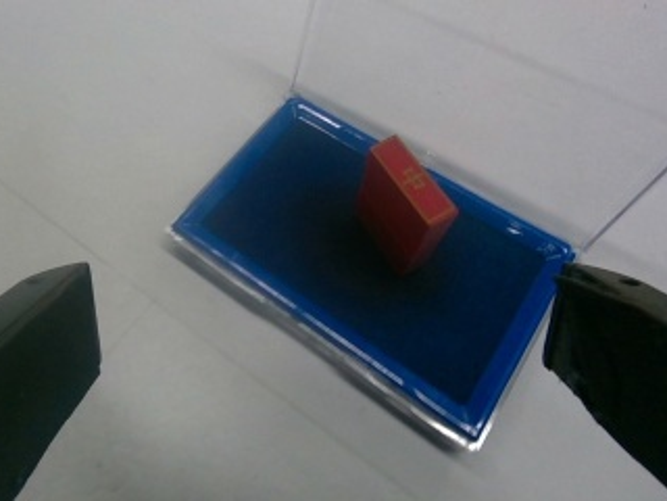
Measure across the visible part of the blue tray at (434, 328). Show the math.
Real span ≈ 13.2 cm
Edges: (215, 179), (523, 349)
Span in pixels = sqrt((523 - 215)^2 + (349 - 179)^2) = 352 px
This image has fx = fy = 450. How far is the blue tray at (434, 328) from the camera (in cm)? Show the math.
Distance from the camera = focal length * real span / span in pixels = 450 * 13.2 / 352 = 16.9 cm
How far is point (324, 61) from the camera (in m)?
0.234
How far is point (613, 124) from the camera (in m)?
0.211
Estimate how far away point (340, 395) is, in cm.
16.7
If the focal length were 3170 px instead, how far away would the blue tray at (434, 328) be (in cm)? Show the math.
Distance from the camera = focal length * real span / span in pixels = 3170 * 13.2 / 352 = 118.9 cm
